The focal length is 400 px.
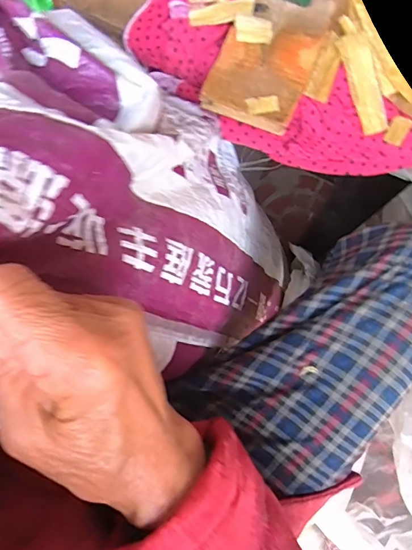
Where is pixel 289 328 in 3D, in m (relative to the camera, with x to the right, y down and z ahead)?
(0.072, 0.046, 0.343)

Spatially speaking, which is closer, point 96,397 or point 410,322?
point 96,397

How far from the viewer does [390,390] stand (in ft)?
0.997

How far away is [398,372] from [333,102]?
0.769 ft

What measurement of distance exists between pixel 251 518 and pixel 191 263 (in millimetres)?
182

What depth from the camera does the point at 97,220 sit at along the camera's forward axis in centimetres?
24.9

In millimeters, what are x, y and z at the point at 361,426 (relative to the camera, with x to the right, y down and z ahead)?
(121, 118, 308)

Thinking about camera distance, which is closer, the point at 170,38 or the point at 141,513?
the point at 141,513

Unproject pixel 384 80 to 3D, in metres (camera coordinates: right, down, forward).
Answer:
(0.159, -0.173, 0.352)

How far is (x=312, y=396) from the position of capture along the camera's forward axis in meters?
0.313

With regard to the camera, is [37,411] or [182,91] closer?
[37,411]

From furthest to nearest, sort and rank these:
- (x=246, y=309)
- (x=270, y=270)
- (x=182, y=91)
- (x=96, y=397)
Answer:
1. (x=270, y=270)
2. (x=246, y=309)
3. (x=182, y=91)
4. (x=96, y=397)

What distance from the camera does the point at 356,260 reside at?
13.51 inches

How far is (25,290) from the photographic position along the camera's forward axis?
13.8 centimetres

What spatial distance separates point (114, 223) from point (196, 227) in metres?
0.086

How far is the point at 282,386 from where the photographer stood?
0.325m

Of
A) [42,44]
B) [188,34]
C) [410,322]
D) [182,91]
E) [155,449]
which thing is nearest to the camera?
[155,449]

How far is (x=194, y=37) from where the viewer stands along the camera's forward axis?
1.161 feet

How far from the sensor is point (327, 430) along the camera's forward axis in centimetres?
30.6

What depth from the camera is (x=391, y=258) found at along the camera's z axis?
318 millimetres

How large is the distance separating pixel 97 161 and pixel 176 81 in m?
0.258

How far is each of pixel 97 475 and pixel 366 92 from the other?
0.354 meters

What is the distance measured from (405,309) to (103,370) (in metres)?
0.250
